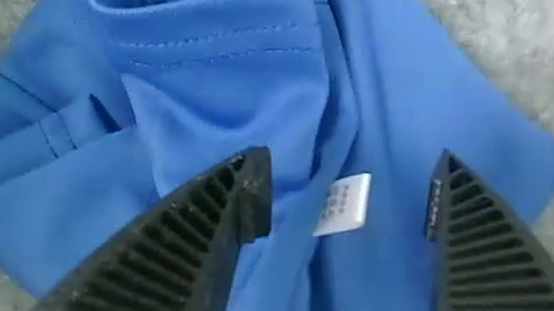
For my lab report, what is the width of the small white label? Reply in plain English.
Answer:
The small white label is approximately 1.2 centimeters in width.
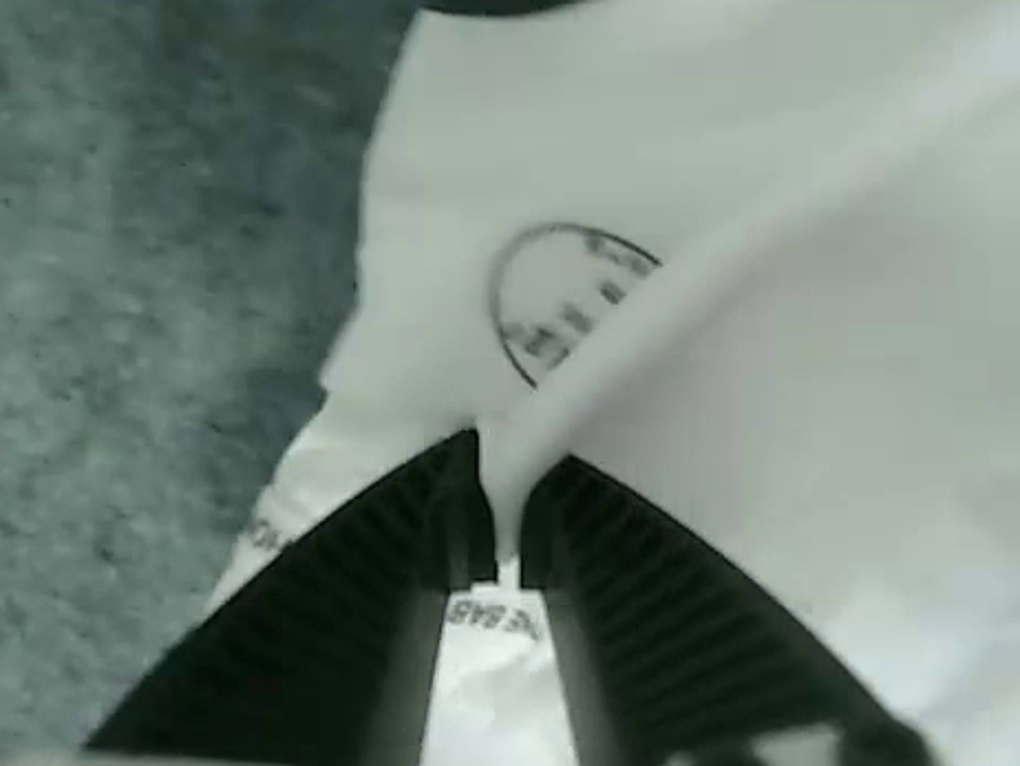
For my lab report, what is the width of the round printed label? Reply in plain English.
Answer:
The round printed label is approximately 2.3 centimeters in width.
